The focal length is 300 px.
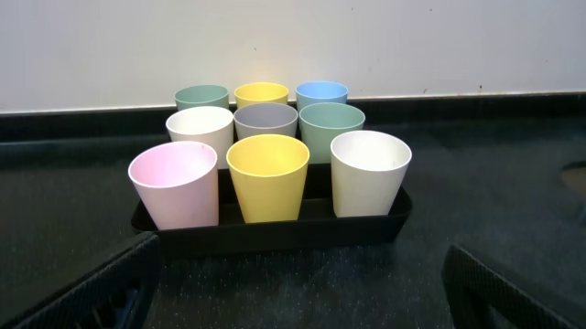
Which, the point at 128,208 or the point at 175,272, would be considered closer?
the point at 175,272

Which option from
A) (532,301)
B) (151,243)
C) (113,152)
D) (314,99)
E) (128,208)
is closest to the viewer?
(532,301)

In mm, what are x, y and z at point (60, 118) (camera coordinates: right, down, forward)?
(-340, -71, 444)

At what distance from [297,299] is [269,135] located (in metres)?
0.152

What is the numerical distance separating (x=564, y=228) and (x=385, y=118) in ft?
0.894

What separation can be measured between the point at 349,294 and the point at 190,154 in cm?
19.2

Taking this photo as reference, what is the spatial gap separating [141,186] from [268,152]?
0.121 meters

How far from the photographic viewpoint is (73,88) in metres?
0.438

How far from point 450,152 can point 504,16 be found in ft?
0.755

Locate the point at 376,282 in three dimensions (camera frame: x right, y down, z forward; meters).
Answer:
(0.079, 0.103, 0.258)

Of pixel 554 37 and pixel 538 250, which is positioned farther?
pixel 554 37

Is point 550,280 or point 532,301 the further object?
point 550,280

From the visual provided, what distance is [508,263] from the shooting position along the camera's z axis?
27.4cm

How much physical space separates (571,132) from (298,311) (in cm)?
59.9

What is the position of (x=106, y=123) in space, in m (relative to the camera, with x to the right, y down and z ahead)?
(-0.279, -0.064, 0.457)

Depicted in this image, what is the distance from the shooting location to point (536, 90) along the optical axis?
525 mm

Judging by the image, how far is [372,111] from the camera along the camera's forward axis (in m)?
0.493

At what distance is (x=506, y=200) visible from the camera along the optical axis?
1.146 feet

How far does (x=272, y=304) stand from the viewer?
9.44 inches

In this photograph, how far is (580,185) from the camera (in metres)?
0.378

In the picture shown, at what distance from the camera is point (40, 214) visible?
328mm

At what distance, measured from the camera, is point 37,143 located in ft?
1.482

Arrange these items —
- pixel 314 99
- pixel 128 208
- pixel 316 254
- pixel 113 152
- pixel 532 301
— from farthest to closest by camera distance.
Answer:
pixel 113 152 > pixel 314 99 > pixel 128 208 > pixel 316 254 > pixel 532 301
